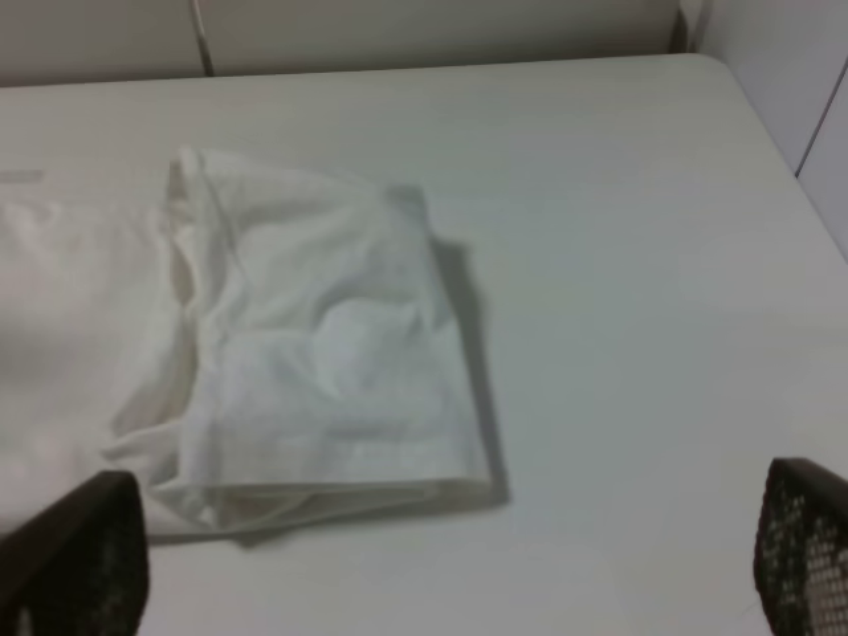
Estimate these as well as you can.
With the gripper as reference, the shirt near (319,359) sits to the left.
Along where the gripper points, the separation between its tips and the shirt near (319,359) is thirty centimetres.
